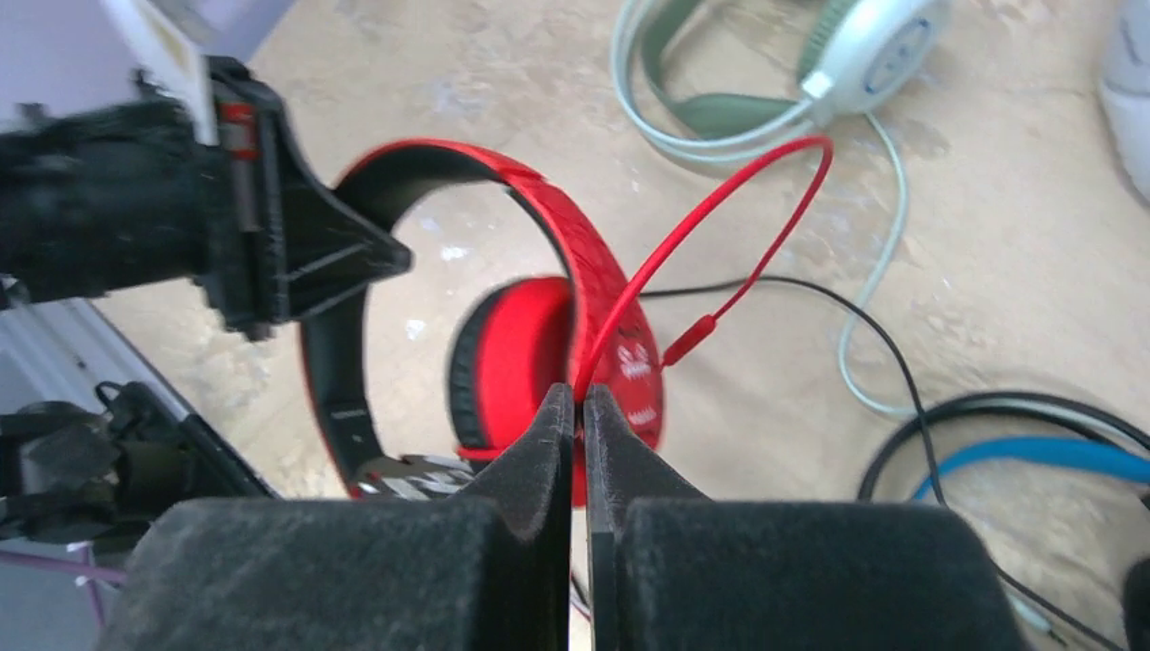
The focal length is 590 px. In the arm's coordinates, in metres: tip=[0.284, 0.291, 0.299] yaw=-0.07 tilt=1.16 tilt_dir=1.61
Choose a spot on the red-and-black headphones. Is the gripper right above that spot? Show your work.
Red-and-black headphones: at (529, 328)
Going straight down, the gripper lands at: (679, 453)
Gap right in the picture ≈ -0.027 m
Gap up in the picture ≈ 0.029 m
Picture right, in the arm's axes = (cos(yaw), sin(yaw)) = (cos(-0.07), sin(-0.07)) = (0.998, -0.070)
Picture up, in the arm's axes = (-sin(yaw), cos(yaw)) = (0.070, 0.998)
Move = gap right · picture right + gap up · picture up = -0.027 · (0.998, -0.070) + 0.029 · (0.070, 0.998) = (-0.025, 0.031) m
New position = tip + move = (0.284, 0.291) + (-0.025, 0.031) = (0.259, 0.322) m
Length of the move = √((-0.025)² + 0.031²) = 0.040 m
Lined up (within 0.02 m)? 0.040 ≥ 0.02, so no
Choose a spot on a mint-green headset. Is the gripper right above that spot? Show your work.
Mint-green headset: at (872, 40)
Going straight down, the gripper lands at: (679, 453)
Gap right in the picture ≈ 0.136 m
Gap up in the picture ≈ 0.239 m
Picture right, in the arm's axes = (cos(yaw), sin(yaw)) = (cos(-0.07), sin(-0.07)) = (0.998, -0.070)
Picture up, in the arm's axes = (-sin(yaw), cos(yaw)) = (0.070, 0.998)
Move = gap right · picture right + gap up · picture up = 0.136 · (0.998, -0.070) + 0.239 · (0.070, 0.998) = (0.152, 0.229) m
New position = tip + move = (0.284, 0.291) + (0.152, 0.229) = (0.436, 0.520) m
Length of the move = √(0.152² + 0.229²) = 0.275 m
Lined up (within 0.02 m)? 0.275 ≥ 0.02, so no
